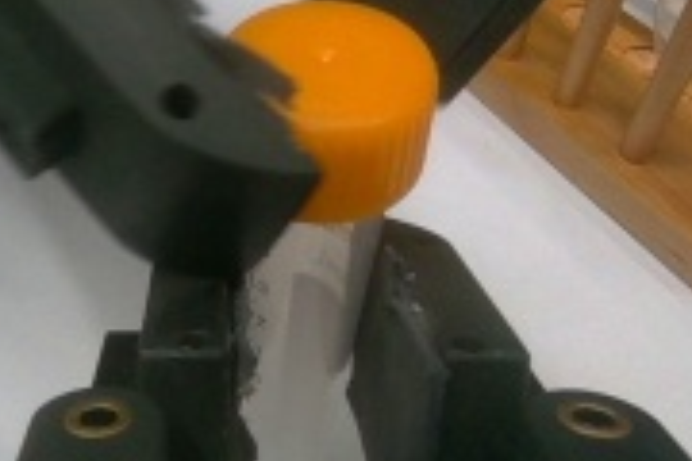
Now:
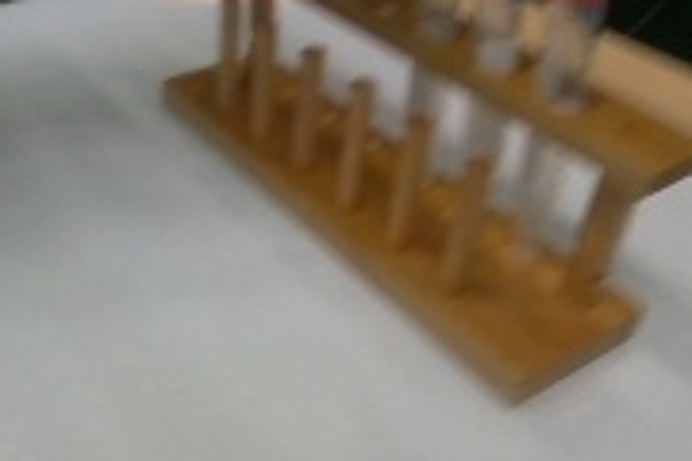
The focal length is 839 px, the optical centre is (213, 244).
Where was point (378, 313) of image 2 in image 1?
[540, 177]
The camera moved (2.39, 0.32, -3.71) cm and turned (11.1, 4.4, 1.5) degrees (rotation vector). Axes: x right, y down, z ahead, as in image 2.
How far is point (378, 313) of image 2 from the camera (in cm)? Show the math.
In image 1: (540, 177)
Lens distortion: small
Without the rotation = (540, 177) rotated by (-11.1, -4.4, -1.5) degrees = (469, 332)
Disparity in x = 469 - 378 = 91 px
Pixels from centre = 469 - 213 = 256 px
Depth = (focal length * move right - pixels from centre * move ahead) / disparity = (839 * 2.39 - 256 * (-3.71)) / 91 = (2005.21 - (-949.76)) / 91 = 2954.97 / 91 = 32.5 cm
